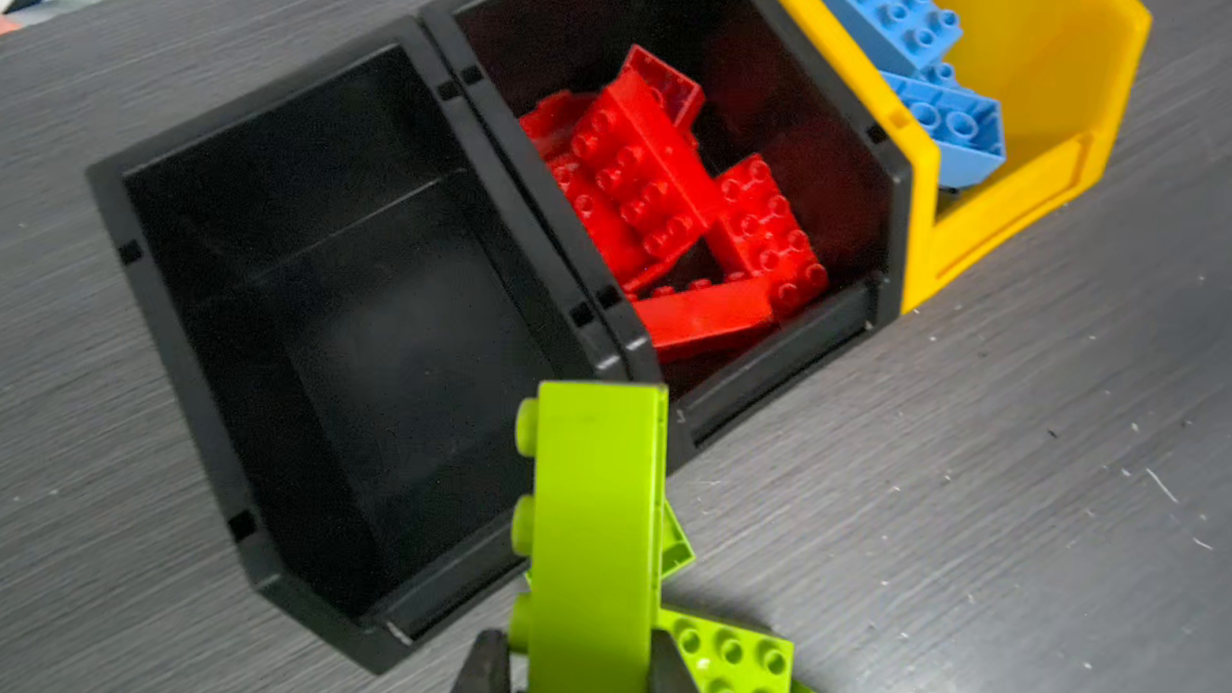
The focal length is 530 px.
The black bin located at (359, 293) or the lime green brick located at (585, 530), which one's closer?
The lime green brick
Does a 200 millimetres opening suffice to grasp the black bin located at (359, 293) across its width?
Yes
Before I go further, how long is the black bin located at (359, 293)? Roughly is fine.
181 millimetres
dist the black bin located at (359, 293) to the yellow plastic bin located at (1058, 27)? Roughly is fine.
316 millimetres
